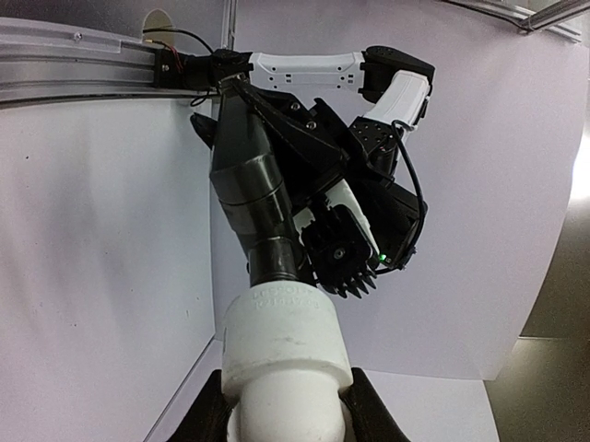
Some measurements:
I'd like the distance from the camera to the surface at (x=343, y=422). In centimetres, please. It's roughly 6.8 centimetres from the lens.
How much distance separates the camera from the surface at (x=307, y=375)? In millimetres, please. Maybe 73 millimetres.
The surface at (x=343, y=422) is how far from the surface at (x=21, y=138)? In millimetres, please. About 395 millimetres, straight-line.
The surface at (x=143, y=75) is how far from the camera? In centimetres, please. 44.2 centimetres, roughly.
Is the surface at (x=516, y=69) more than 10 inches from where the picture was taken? Yes.
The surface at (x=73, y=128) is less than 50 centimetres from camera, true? Yes.
